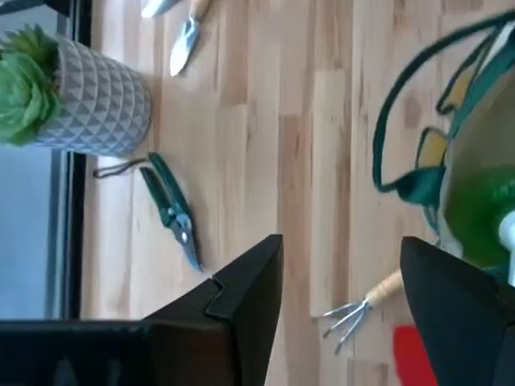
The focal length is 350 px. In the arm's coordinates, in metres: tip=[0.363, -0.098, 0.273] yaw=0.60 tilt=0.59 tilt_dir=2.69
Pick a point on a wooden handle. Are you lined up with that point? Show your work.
Wooden handle: at (390, 285)
Spot straight below the gripper: (401, 252)
Error right in the picture ≈ -0.012 m
Error up in the picture ≈ -0.034 m
Picture right, in the arm's axes = (cos(yaw), sin(yaw)) = (cos(0.60), sin(0.60)) = (0.825, 0.565)
Picture up, in the arm's axes = (-sin(yaw), cos(yaw)) = (-0.565, 0.825)
Move = error right × picture right + error up × picture up = -0.012 × (0.825, 0.565) + (-0.034) × (-0.565, 0.825) = (0.009, -0.035) m
Target = tip + move = (0.363, -0.098) + (0.009, -0.035) = (0.372, -0.133) m
Distance to move = √(0.009² + (-0.035)²) = 0.036 m
Lined up (within 0.02 m)? 0.036 ≥ 0.02, so no
